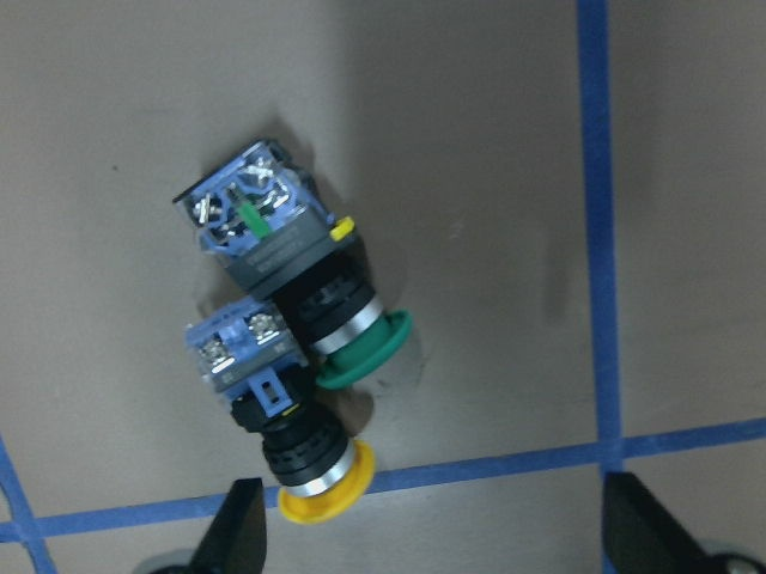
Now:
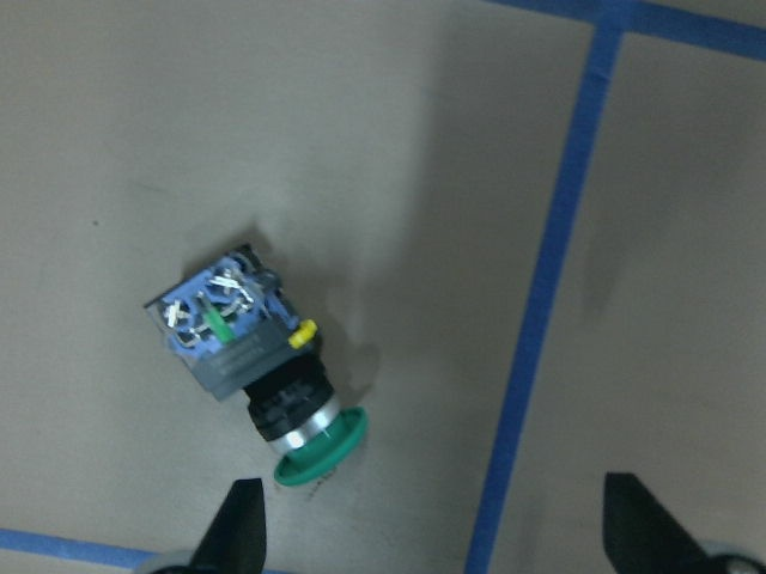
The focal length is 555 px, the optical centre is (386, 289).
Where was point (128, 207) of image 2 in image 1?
[134, 142]
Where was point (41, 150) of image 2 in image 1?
[29, 111]
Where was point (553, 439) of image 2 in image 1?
[644, 248]
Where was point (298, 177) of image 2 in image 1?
[292, 49]
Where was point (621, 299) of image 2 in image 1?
[676, 68]
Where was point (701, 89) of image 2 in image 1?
out of view
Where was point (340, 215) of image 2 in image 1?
[349, 77]
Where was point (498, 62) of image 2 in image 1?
out of view
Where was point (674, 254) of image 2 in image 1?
out of view
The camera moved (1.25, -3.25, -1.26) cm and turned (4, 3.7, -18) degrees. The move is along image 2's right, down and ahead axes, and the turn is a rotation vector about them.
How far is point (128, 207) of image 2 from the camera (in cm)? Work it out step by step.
In image 1: (134, 142)
Lens distortion: small
Without the rotation = (134, 142) rotated by (-4, -3.7, 18) degrees = (149, 102)
Disparity in y = 102 - 207 = -105 px
Pixels from centre = 102 - 289 = -187 px
Depth = (focal length * move down - pixels from centre * move ahead) / disparity = (555 * (-3.25) - (-187) * (-1.26)) / (-105) = (-1803.75 - 235.62) / (-105) = -2039.37 / (-105) = 19.4 cm
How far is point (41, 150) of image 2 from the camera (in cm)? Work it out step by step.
In image 1: (29, 111)
Lens distortion: small
Without the rotation = (29, 111) rotated by (-4, -3.7, 18) degrees = (56, 38)
Disparity in y = 38 - 150 = -112 px
Pixels from centre = 38 - 289 = -251 px
Depth = (focal length * move down - pixels from centre * move ahead) / disparity = (555 * (-3.25) - (-251) * (-1.26)) / (-112) = (-1803.75 - 316.26) / (-112) = -2120.01 / (-112) = 18.9 cm
